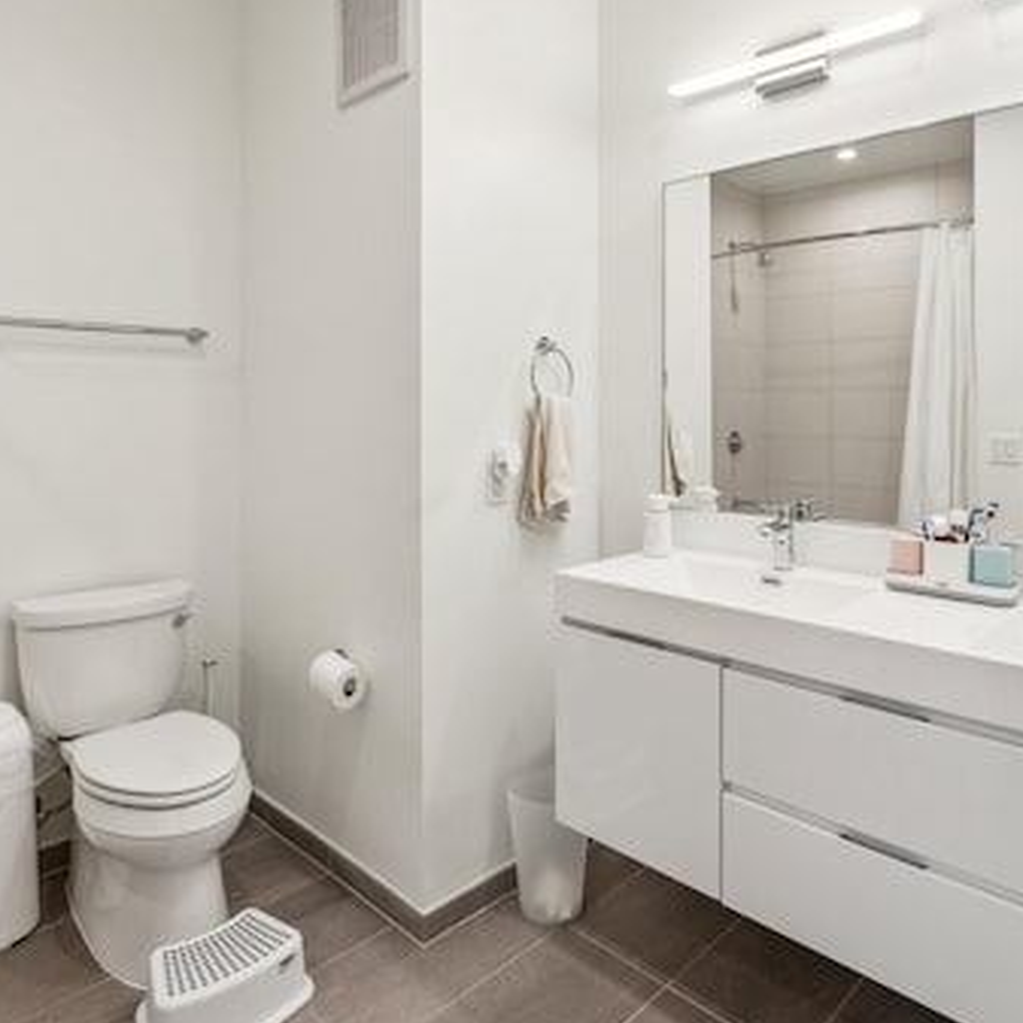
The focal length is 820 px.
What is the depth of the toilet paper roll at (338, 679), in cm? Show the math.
Endpoints: (315, 656), (362, 703)
Physical span ≈ 16.8 cm
Span in pixels = √((362 - 315)² + (703 - 656)²) = 66 px
Distance = focal length × physical span / span in pixels = 820 × 16.8 / 66 = 208.7 cm
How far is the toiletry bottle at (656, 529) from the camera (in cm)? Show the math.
Endpoints: (659, 493), (658, 557)
Physical span ≈ 17.1 cm
Span in pixels = √((659 - 658)² + (557 - 493)²) = 64 px
Distance = focal length × physical span / span in pixels = 820 × 17.1 / 64 = 219.1 cm
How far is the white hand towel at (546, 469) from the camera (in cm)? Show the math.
Endpoints: (553, 395), (543, 527)
Physical span ≈ 34.8 cm
Span in pixels = √((553 - 543)² + (527 - 395)²) = 132 px
Distance = focal length × physical span / span in pixels = 820 × 34.8 / 132 = 216.2 cm
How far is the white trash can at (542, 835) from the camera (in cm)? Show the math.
Endpoints: (539, 764), (559, 924)
Physical span ≈ 39.5 cm
Span in pixels = √((559 - 539)² + (924 - 764)²) = 161 px
Distance = focal length × physical span / span in pixels = 820 × 39.5 / 161 = 201.2 cm
